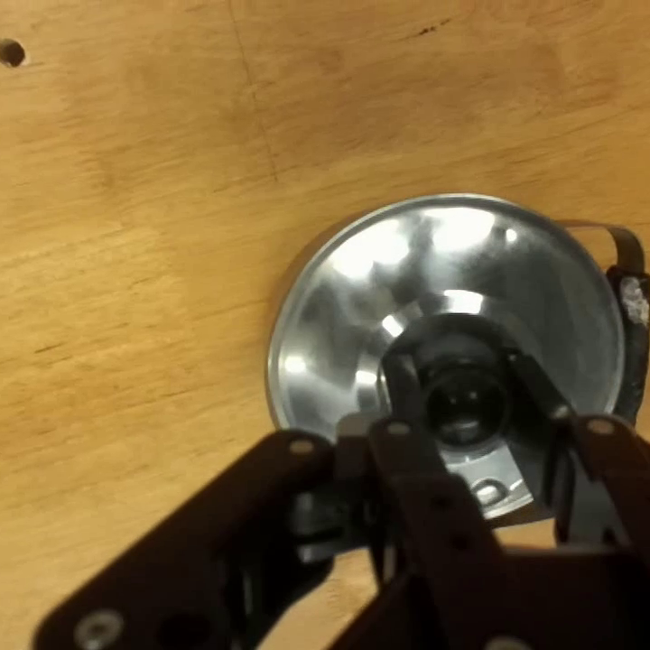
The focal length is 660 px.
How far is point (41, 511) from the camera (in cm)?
29.2
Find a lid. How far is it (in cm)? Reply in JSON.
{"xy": [450, 254], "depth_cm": 17.2}
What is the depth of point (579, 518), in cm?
12.5
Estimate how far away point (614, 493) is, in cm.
10.2
